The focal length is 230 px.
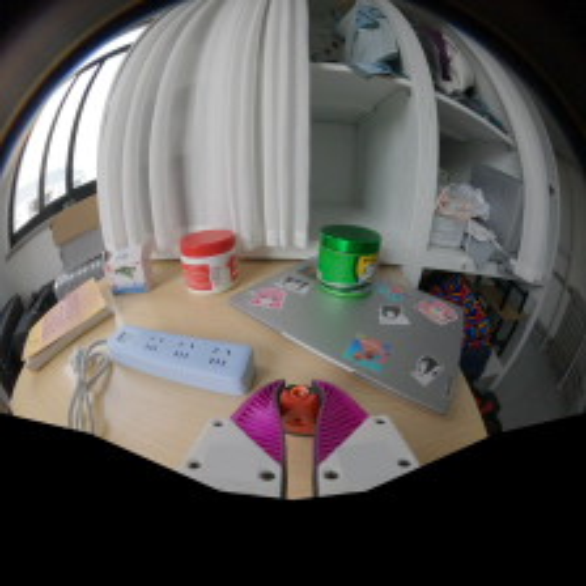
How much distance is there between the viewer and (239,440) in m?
0.076

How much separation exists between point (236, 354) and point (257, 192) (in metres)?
0.282

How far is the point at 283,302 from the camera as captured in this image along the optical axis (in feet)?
1.037

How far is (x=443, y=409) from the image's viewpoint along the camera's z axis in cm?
15.8

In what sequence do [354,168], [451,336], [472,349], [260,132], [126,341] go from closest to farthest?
[126,341] → [451,336] → [260,132] → [472,349] → [354,168]

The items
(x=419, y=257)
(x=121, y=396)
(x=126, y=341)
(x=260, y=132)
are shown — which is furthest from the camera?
(x=419, y=257)

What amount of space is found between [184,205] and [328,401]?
1.475 ft

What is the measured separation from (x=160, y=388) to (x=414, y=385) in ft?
0.849

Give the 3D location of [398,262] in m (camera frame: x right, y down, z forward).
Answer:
(0.226, -0.063, 0.451)

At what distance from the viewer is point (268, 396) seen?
0.115 meters

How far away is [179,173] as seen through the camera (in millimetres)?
374

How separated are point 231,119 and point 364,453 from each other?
1.412 ft

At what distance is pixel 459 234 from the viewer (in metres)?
0.450

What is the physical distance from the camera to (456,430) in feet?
0.472

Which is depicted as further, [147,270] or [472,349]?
[472,349]

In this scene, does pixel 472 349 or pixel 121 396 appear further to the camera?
pixel 472 349

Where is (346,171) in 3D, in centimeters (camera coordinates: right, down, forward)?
(24.0, -54.7, 91.3)

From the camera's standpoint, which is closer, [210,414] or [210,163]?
[210,414]

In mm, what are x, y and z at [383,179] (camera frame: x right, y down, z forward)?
(280, -353, 612)

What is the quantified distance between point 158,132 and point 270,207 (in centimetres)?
28.2

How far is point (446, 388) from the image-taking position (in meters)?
0.178

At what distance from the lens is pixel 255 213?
14.80 inches

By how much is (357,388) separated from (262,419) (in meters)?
0.145
